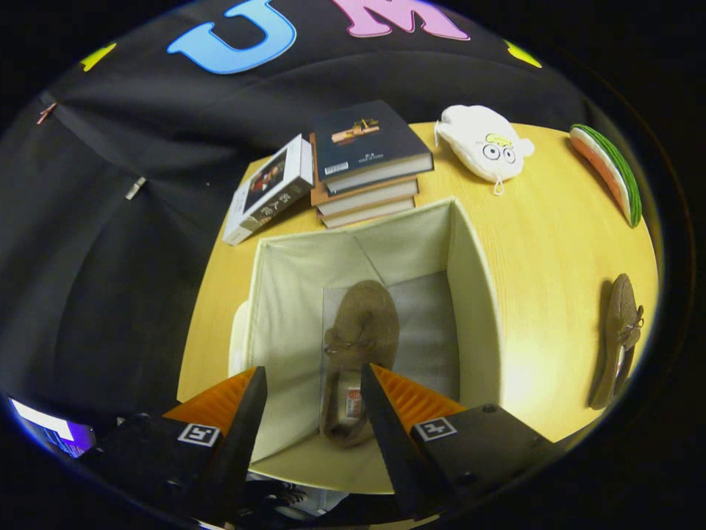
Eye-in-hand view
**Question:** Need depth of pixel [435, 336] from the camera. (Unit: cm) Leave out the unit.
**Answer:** 29.2

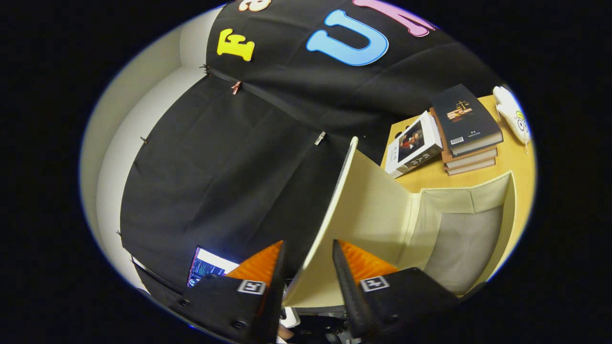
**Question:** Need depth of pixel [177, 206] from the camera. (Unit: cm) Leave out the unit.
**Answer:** 70.1

